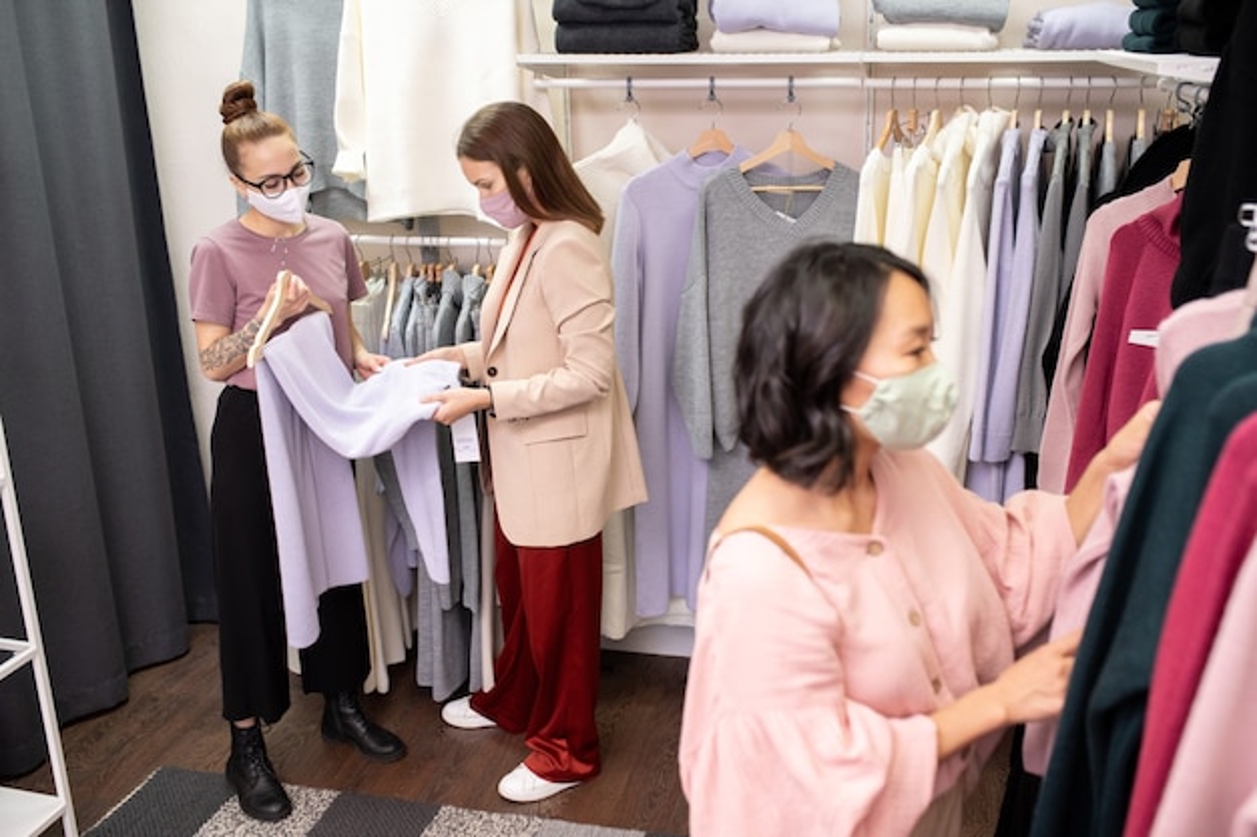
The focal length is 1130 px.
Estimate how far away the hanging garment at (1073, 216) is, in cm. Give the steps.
Edges: (1088, 111), (1062, 299)
Physical span: about 41.8 cm
Span in pixels = sqrt((1088 - 1062)^2 + (299 - 111)^2) = 190 px
Distance = focal length * physical span / span in pixels = 1130 * 41.8 / 190 = 248.6 cm
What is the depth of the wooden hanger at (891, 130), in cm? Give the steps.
Edges: (896, 109), (881, 152)
Physical span: about 11.1 cm
Span in pixels = sqrt((896 - 881)^2 + (152 - 109)^2) = 46 px
Distance = focal length * physical span / span in pixels = 1130 * 11.1 / 46 = 272.7 cm
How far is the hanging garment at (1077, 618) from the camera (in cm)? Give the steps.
Edges: (1114, 475), (1026, 770)
Physical span: about 35.8 cm
Span in pixels = sqrt((1114 - 1026)^2 + (770 - 475)^2) = 308 px
Distance = focal length * physical span / span in pixels = 1130 * 35.8 / 308 = 131.3 cm
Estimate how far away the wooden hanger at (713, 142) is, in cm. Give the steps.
Edges: (687, 150), (734, 145)
Physical span: about 12.0 cm
Span in pixels = sqrt((734 - 687)^2 + (150 - 145)^2) = 47 px
Distance = focal length * physical span / span in pixels = 1130 * 12.0 / 47 = 288.5 cm
